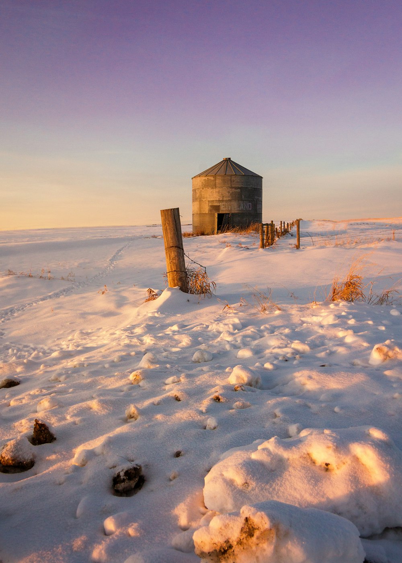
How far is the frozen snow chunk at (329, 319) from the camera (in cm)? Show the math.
Edge pixels: (320, 323), (337, 317)
Real size ≈ 20.9 cm
Size in pixels = √((337 - 320)² + (323 - 317)²) = 18 px
Focal length ≈ 350 px
Distance = focal length × real size / size in pixels = 350 × 20.9 / 18 = 406.4 cm
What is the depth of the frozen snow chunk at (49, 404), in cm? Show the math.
Edge pixels: (36, 410), (58, 401)
Real size ≈ 16.4 cm
Size in pixels = √((58 - 36)² + (410 - 401)²) = 24 px
Distance = focal length × real size / size in pixels = 350 × 16.4 / 24 = 239.2 cm
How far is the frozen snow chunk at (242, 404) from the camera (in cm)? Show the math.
Edge pixels: (232, 405), (251, 405)
Real size ≈ 11.7 cm
Size in pixels = 251 - 232 = 19 px
Distance = focal length × real size / size in pixels = 350 × 11.7 / 19 = 215.5 cm
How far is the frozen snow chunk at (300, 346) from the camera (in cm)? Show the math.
Edge pixels: (291, 343), (310, 350)
Real size ≈ 19.4 cm
Size in pixels = √((310 - 291)² + (350 - 343)²) = 20 px
Distance = focal length × real size / size in pixels = 350 × 19.4 / 20 = 339.5 cm
